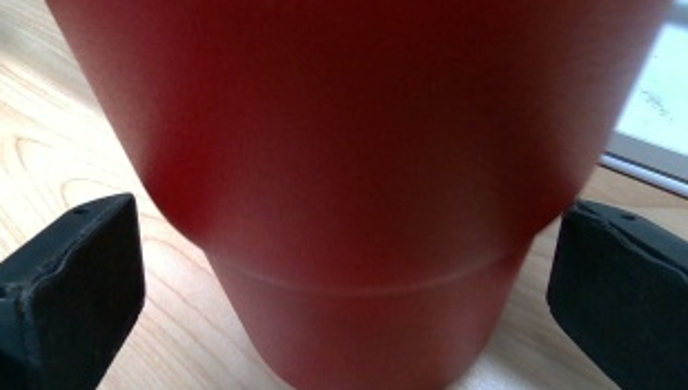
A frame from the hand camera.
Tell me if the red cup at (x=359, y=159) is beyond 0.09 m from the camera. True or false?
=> False.
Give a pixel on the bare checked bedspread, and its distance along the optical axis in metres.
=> No bare checked bedspread in view, so I can't say.
